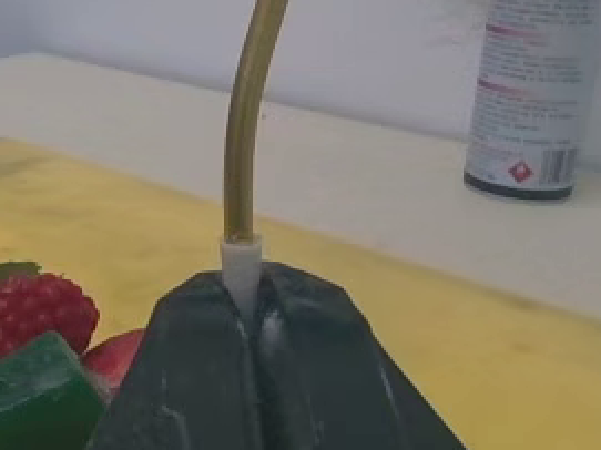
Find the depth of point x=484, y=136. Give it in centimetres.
Approximately 51.7 cm.
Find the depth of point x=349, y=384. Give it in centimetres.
Approximately 7.3 cm.
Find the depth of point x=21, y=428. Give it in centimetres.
Approximately 10.2 cm.
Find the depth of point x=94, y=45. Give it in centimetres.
Approximately 81.6 cm.
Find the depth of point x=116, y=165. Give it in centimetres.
Approximately 51.6 cm.
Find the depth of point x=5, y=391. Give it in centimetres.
Approximately 10.5 cm.
